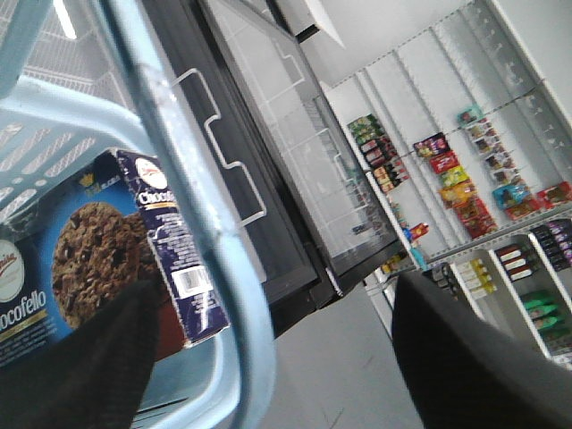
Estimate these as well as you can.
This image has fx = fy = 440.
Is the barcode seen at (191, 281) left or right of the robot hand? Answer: Left.
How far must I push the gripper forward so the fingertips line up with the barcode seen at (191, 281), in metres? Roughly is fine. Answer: Approx. 0.11 metres.
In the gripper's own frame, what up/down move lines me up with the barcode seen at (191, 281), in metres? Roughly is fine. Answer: 0.06 metres down.
